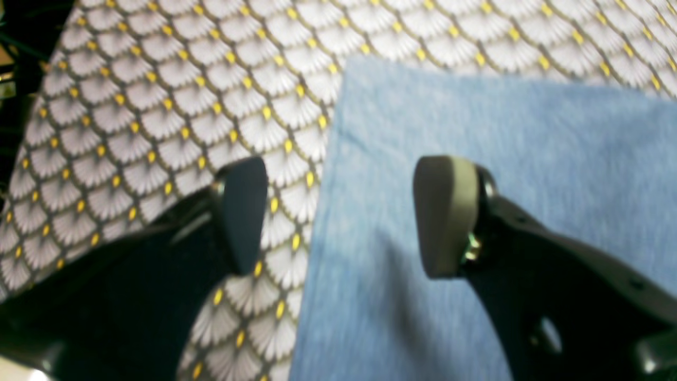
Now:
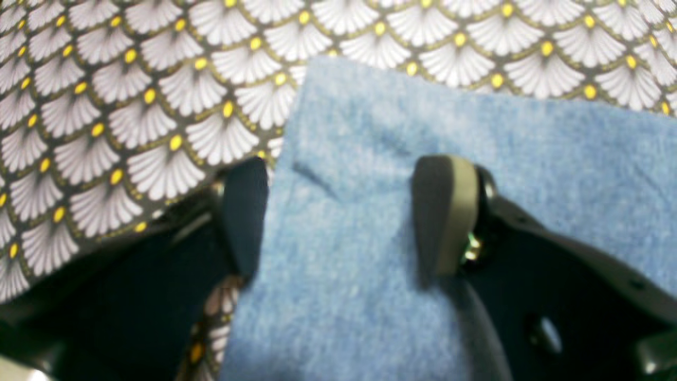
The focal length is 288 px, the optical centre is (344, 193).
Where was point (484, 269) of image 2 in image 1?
on the gripper
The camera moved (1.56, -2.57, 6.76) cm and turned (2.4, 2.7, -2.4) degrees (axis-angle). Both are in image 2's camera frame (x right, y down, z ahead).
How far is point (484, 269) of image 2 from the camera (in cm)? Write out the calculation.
Match in image 1: it moves with the camera, so can't triangulate
Estimated depth ≈ 7.9 cm
